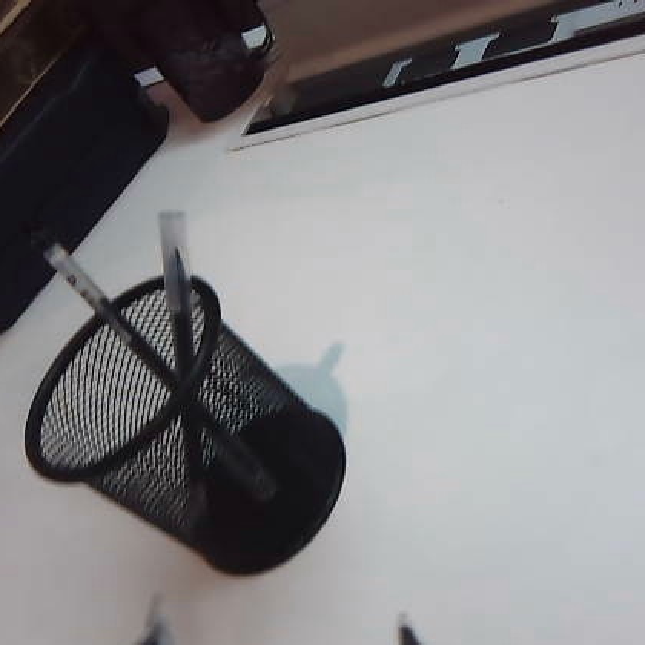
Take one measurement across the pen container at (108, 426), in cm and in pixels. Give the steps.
Physical size ≈ 12.9 cm
Edge pixels: (65, 347), (338, 494)
Size in pixels = sqrt((338 - 65)^2 + (494 - 347)^2) = 310 px
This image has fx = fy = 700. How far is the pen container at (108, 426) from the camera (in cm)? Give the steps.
Depth = focal length * physical size / size in pixels = 700 * 12.9 / 310 = 29.1 cm
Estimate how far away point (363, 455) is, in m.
0.305
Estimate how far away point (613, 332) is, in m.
0.276
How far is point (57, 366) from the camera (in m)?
0.284
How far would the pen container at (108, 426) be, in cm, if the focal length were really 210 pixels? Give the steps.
Depth = focal length * physical size / size in pixels = 210 * 12.9 / 310 = 8.7 cm
